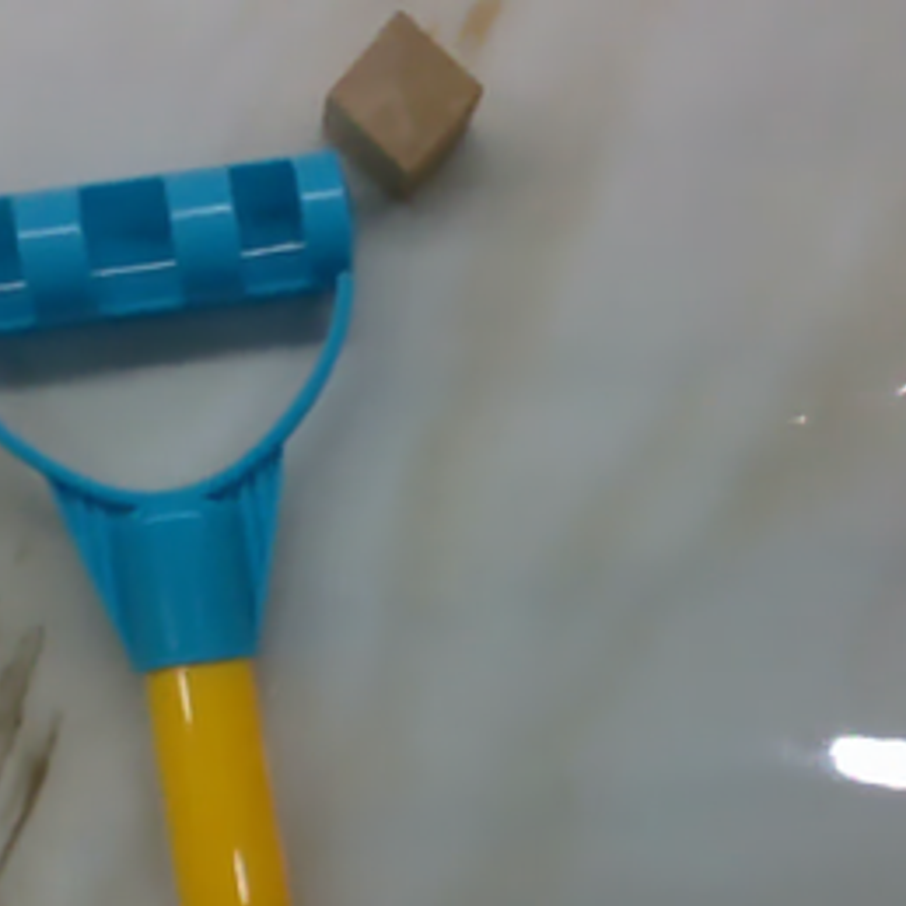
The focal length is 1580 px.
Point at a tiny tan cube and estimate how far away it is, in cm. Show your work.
Position in the image: (404, 99)
Edges: (354, 65), (450, 152)
Size in the image = √((450 − 354)² + (152 − 65)²) = 130 px
Real size ≈ 2.2 cm
Distance = focal length × real size ÷ size in the image = 1580 × 2.2 ÷ 130 = 26.7 cm
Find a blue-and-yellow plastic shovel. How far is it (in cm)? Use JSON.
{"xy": [208, 239], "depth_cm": 26.4}
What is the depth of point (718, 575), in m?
0.284
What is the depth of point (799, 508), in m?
0.284
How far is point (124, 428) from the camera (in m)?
0.283
